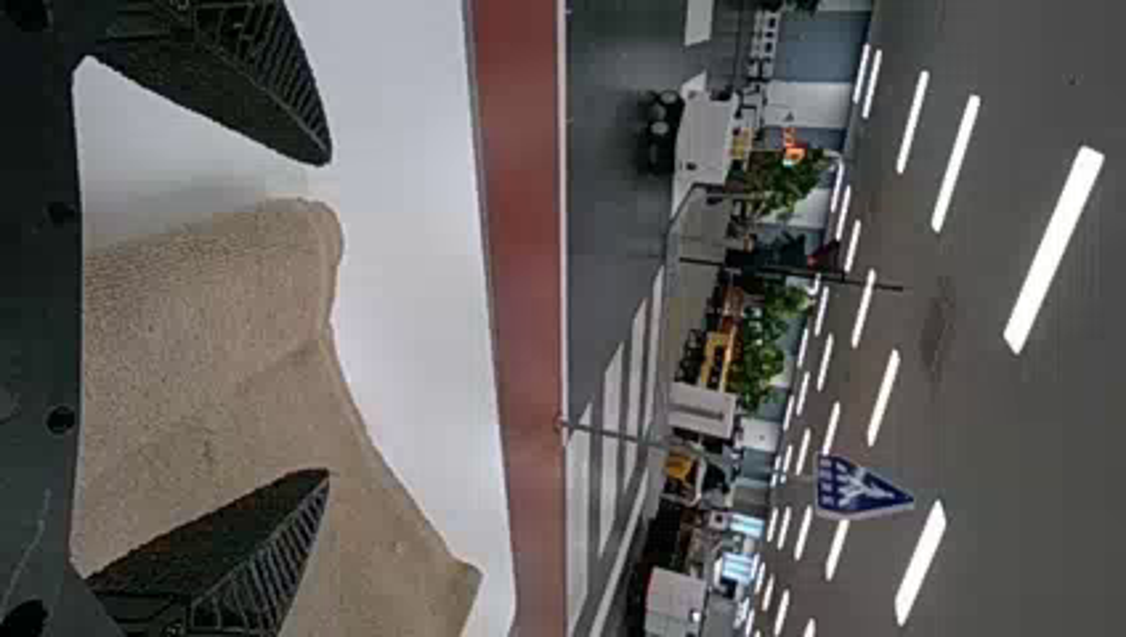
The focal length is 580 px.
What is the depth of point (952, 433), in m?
4.457
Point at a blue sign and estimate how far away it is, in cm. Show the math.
Position in the image: (859, 497)
Endpoints: (816, 486), (908, 495)
Size in the image = √((908 - 816)² + (495 - 486)²) = 92 px
Real size ≈ 45.3 cm
Depth = focal length × real size / size in the image = 580 × 45.3 / 92 = 285.6 cm
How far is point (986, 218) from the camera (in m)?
4.460
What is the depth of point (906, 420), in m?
5.594
